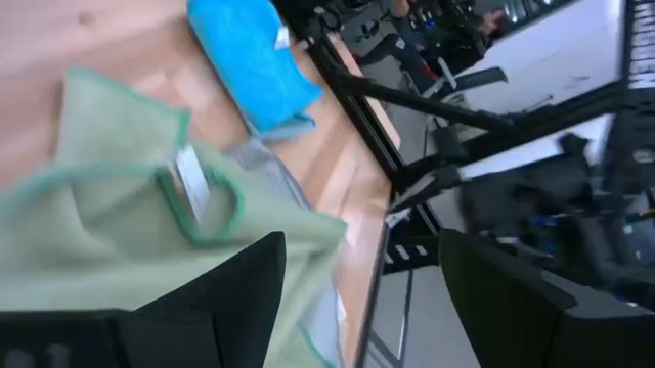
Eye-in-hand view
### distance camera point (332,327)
35.0 centimeters

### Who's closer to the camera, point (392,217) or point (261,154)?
Point (261,154)

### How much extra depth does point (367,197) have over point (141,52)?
27.2 centimeters

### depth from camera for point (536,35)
322.8 centimeters

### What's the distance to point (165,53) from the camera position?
31.1 centimeters

